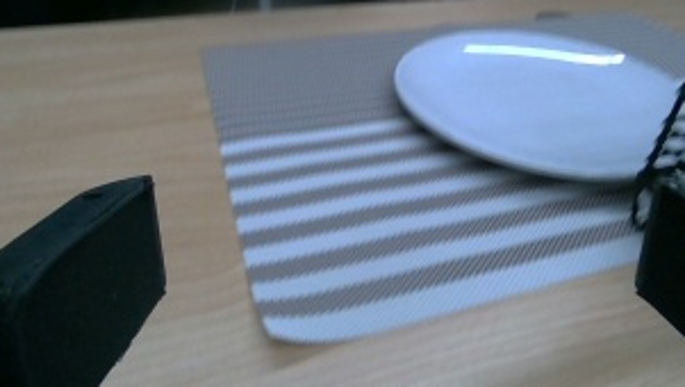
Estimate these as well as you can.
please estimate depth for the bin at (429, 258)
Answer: I don't see any bin in this image.
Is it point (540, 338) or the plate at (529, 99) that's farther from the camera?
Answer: The plate at (529, 99).
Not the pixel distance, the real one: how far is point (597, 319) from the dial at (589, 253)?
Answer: I can't see the dial here.
